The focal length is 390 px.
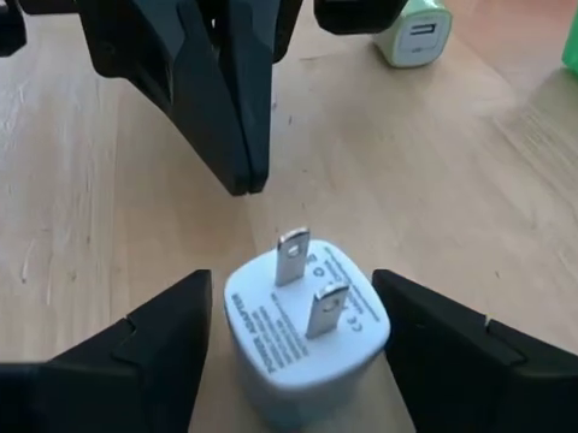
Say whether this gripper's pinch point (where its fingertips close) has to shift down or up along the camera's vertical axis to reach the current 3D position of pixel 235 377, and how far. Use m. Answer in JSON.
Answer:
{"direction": "down", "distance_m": 0.023}

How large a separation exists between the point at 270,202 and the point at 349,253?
3.4 cm

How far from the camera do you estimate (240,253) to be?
0.128 m

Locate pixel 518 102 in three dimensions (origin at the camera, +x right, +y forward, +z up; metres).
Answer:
(0.103, 0.187, 0.051)

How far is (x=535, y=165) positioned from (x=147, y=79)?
5.77 inches

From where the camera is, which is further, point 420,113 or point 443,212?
point 420,113

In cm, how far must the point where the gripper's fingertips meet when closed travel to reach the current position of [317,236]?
2.8

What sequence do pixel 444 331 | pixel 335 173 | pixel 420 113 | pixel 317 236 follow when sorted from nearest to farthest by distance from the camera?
pixel 444 331
pixel 317 236
pixel 335 173
pixel 420 113

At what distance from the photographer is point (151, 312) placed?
0.076 meters

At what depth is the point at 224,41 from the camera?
11.0 centimetres

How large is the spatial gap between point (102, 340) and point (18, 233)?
0.307ft

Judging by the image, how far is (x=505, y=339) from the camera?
0.070 m

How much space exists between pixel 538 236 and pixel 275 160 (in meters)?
0.095

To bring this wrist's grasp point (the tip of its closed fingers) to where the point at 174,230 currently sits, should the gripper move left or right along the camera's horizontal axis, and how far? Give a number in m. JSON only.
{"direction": "left", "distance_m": 0.040}

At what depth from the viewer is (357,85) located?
19.4 centimetres

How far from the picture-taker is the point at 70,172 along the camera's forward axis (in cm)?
15.1

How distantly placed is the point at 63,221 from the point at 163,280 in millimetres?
47

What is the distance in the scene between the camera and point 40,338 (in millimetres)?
105

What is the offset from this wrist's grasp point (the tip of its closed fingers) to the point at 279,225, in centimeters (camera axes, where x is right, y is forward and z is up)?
(-0.4, 2.6, 1.6)

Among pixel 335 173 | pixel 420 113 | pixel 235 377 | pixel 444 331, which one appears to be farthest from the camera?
pixel 420 113

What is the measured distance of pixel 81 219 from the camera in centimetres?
13.5

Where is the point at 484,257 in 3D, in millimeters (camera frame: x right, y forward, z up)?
(61, 130, -13)

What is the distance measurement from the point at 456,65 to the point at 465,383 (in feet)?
0.597

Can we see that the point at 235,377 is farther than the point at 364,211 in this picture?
No

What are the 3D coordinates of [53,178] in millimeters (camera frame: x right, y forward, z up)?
(-93, 148, 15)

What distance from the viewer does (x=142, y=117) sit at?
17.5 cm

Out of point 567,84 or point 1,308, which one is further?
point 567,84
